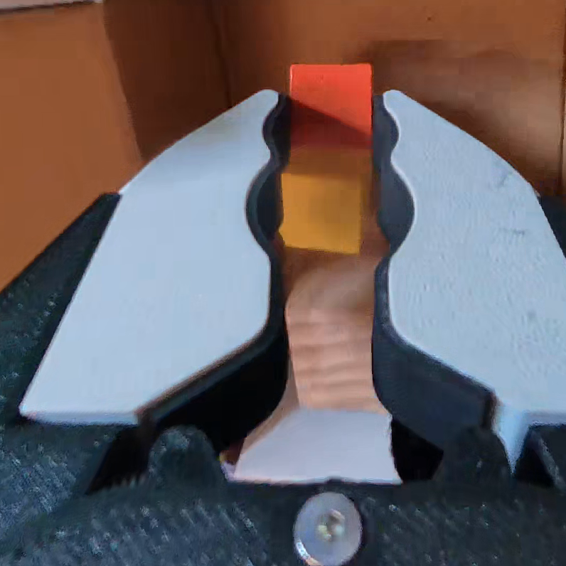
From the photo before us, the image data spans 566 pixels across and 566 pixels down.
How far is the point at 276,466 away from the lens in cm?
28.2

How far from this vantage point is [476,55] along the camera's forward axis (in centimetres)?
14.8

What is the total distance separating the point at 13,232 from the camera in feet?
0.437

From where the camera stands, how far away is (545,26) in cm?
13.8

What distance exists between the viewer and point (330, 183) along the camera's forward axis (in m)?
0.159

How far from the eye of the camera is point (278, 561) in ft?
0.183

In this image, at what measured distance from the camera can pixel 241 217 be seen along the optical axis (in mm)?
91
